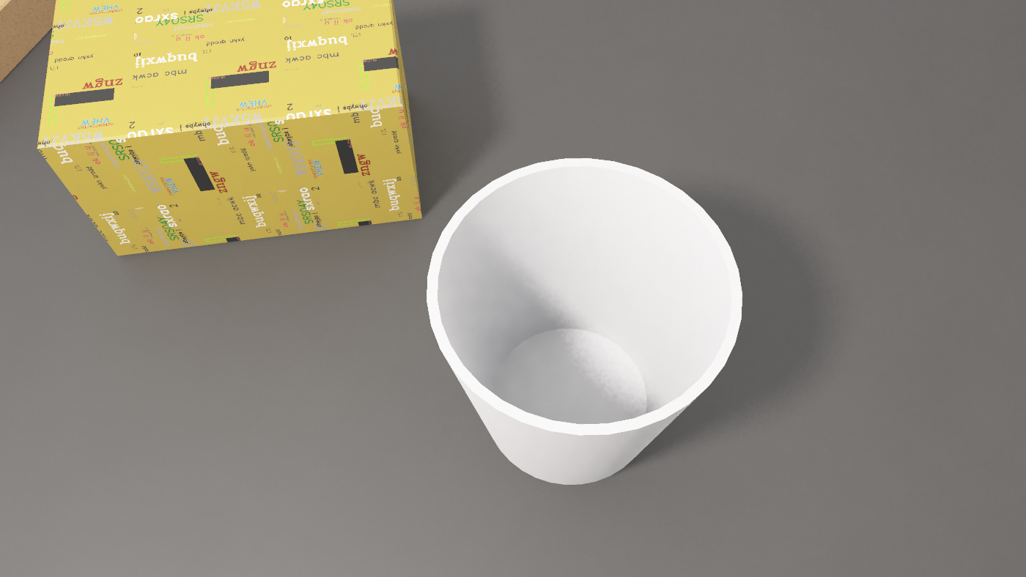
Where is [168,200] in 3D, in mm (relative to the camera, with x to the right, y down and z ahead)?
(-127, -33, 341)

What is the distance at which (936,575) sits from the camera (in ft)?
1.010

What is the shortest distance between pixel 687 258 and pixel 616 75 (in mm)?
155

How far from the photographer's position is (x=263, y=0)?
33.7 centimetres

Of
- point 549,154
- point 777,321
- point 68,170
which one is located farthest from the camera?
point 549,154

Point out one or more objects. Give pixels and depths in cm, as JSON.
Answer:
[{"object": "cup", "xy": [582, 311], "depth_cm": 33.9}]

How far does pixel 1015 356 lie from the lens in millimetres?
346

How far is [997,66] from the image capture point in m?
0.414

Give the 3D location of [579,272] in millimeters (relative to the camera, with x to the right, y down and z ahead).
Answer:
(23, -6, 321)

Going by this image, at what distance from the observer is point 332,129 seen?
32.0cm

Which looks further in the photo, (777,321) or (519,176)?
(777,321)

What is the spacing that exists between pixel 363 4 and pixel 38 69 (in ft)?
0.586

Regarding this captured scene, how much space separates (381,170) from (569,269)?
0.269 ft

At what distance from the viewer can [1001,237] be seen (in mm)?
371

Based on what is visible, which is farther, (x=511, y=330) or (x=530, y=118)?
(x=530, y=118)

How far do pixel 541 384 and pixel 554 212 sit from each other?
2.86 inches

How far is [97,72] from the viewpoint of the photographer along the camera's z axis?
1.054 ft

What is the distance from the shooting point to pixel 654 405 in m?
0.322
